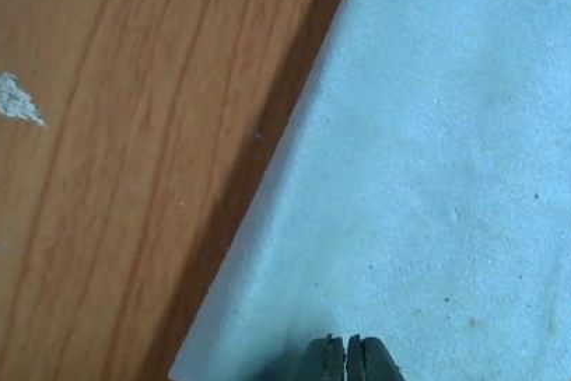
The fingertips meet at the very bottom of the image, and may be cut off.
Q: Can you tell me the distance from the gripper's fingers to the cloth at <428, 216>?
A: 3.4 cm
